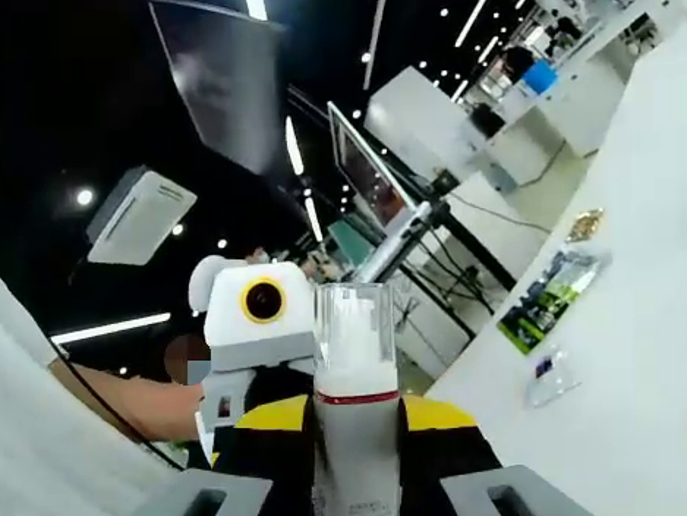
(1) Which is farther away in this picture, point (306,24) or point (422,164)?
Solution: Point (422,164)
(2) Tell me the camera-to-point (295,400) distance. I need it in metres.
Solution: 0.10 m
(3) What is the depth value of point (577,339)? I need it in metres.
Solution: 0.23 m
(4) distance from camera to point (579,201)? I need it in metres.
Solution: 0.41 m
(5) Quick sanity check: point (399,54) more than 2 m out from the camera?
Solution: Yes
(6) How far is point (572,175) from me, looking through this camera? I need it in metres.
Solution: 2.26 m
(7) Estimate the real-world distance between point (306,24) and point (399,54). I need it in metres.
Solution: 2.19 m
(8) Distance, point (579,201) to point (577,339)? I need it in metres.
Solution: 0.31 m
